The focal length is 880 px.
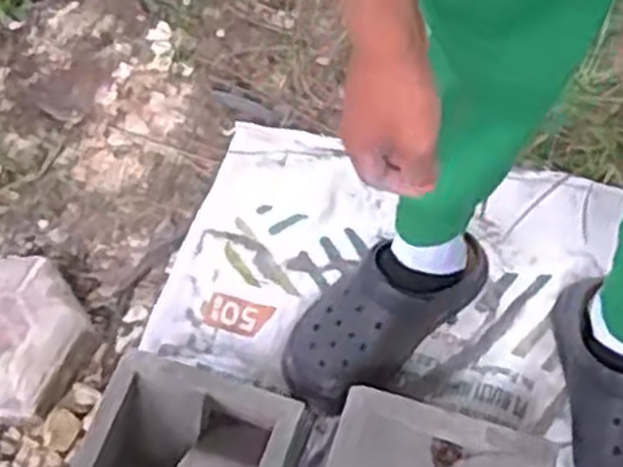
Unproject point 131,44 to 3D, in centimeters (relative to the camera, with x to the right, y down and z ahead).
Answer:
(-25.3, -26.6, 122.7)

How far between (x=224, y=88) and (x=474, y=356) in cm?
49.0

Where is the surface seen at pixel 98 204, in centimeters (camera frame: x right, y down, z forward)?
(-27.4, -3.8, 112.4)

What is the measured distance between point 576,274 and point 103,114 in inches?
25.23

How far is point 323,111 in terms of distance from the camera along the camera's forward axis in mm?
1151

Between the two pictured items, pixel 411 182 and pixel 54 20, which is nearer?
pixel 411 182

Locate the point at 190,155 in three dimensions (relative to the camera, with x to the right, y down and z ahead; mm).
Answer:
(-160, -103, 1159)

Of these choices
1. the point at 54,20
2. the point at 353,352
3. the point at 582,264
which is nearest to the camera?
the point at 353,352

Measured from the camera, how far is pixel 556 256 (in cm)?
102.0

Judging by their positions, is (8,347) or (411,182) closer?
(411,182)

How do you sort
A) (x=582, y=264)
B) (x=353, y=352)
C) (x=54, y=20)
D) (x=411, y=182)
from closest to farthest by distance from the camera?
(x=411, y=182), (x=353, y=352), (x=582, y=264), (x=54, y=20)

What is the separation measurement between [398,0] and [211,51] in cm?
77.6

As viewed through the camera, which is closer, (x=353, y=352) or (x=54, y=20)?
(x=353, y=352)

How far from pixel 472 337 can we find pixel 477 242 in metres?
0.11

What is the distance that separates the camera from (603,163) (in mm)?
1066

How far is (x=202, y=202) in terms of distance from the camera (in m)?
1.11

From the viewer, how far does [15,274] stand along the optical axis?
101.8 centimetres

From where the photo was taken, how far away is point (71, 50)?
1217 millimetres

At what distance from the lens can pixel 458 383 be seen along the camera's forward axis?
0.96m

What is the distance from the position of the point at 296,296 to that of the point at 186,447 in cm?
22.3

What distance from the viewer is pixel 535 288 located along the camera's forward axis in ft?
3.31

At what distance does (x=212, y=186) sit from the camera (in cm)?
111.7

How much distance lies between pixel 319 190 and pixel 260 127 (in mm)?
129
